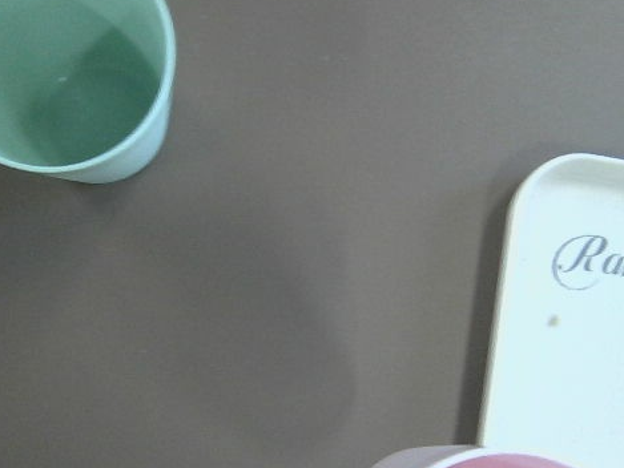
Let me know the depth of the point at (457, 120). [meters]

0.291 m

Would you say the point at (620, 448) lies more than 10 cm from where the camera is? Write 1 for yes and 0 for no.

1

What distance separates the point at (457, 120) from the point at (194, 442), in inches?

7.3 in

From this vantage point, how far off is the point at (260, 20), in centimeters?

28.2 cm

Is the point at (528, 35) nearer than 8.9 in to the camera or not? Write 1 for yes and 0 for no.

0

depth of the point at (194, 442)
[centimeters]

26.1 cm

